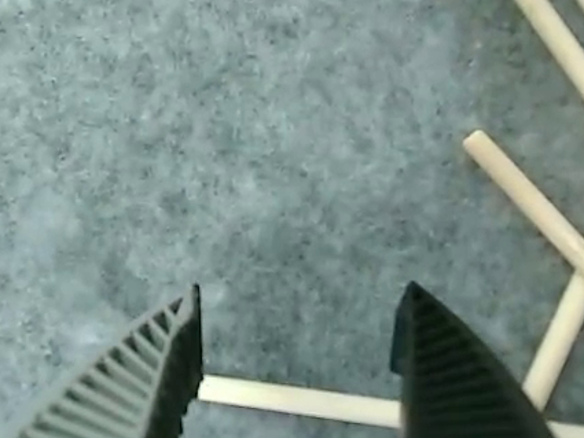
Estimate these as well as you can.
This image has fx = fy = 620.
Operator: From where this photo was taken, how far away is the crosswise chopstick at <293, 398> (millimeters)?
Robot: 153 millimeters
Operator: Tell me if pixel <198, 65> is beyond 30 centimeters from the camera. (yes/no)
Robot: no
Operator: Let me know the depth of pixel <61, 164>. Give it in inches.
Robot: 6.2 inches
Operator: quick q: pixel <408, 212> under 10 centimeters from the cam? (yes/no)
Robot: no
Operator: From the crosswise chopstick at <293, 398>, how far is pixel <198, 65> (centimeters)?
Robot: 8.7 centimeters
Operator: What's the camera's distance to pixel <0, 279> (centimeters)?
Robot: 15.7 centimeters
